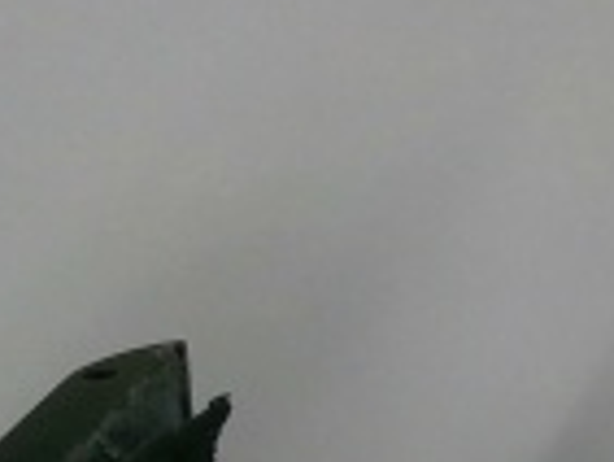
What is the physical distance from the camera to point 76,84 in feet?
0.721

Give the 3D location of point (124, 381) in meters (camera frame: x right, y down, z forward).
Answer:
(-0.017, 0.014, 0.090)

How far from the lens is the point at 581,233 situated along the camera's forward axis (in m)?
0.191

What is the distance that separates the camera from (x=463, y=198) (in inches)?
7.76

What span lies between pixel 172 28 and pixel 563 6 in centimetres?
9.1

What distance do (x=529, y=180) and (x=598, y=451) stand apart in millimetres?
62

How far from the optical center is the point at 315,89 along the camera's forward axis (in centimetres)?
21.5

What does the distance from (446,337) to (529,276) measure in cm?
2.2

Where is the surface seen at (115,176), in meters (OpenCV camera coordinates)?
(-0.038, -0.011, 0.205)

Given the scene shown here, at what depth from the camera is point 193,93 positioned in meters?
0.217

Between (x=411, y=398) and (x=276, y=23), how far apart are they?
3.87 inches

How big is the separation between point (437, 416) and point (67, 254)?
80mm

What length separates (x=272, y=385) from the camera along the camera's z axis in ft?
0.578

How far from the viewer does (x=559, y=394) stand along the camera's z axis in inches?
6.72

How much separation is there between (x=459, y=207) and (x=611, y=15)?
0.068 m

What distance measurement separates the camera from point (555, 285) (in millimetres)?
184

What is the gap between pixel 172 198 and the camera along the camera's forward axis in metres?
0.201

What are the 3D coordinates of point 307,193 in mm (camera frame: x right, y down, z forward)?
(1, -7, 200)
